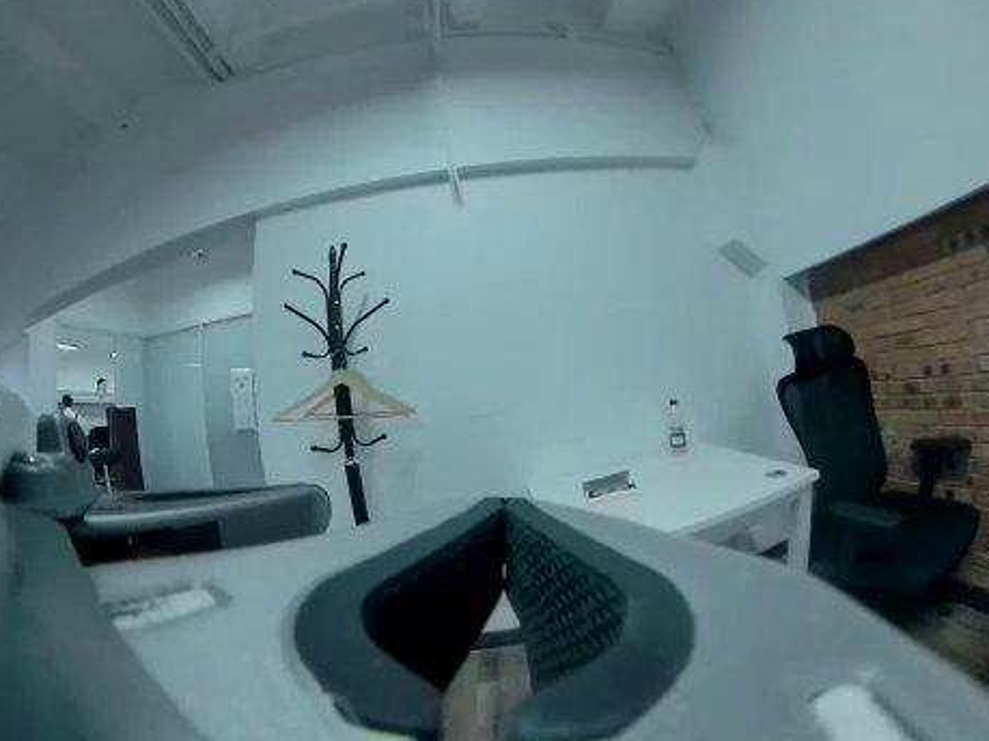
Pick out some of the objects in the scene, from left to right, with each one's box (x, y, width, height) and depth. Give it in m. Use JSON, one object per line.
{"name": "wooden clothes hanger", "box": [274, 370, 142, 54], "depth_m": 1.049}
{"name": "black coat rack", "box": [284, 243, 106, 283], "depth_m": 1.069}
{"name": "white desk", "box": [530, 444, 289, 127], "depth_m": 0.798}

